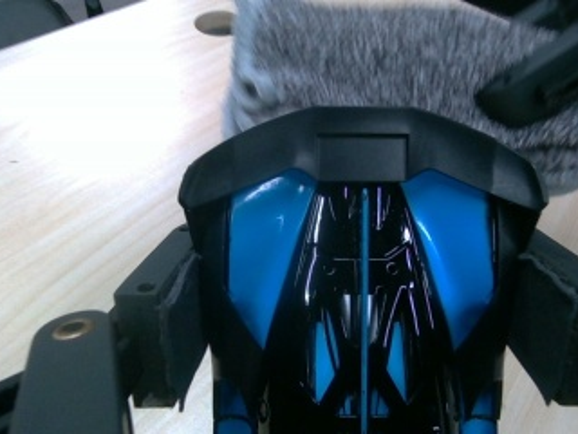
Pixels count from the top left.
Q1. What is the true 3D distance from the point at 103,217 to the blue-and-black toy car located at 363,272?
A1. 0.217 meters or so.

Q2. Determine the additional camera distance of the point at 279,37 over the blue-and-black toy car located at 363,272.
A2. The point at 279,37 is 0.071 meters farther back.

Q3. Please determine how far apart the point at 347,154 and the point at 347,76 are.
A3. My estimate is 0.084 meters.

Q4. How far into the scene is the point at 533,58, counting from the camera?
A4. Its depth is about 0.124 meters.

